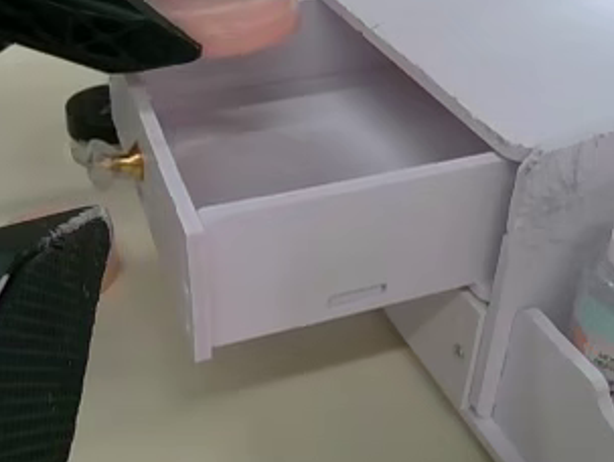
What margin of depth does the surface at x=604, y=71 have over the surface at x=195, y=240? In m, please. Digits only.
0.055
In this picture, how far from the camera is the surface at x=456, y=410? In m, please. Digits only.
0.293
How far back from the lens is the surface at x=420, y=219? In m, please. Digits only.
0.236
Judge whether the surface at x=88, y=11 lies more than 0.5 m away from the camera. Return a boolean.
false
Tell me the distance between the camera and the surface at x=602, y=39. In m, please. Digits only.
0.287
Estimate the camera's range to the surface at x=495, y=450. In m, please. Digits only.
0.273
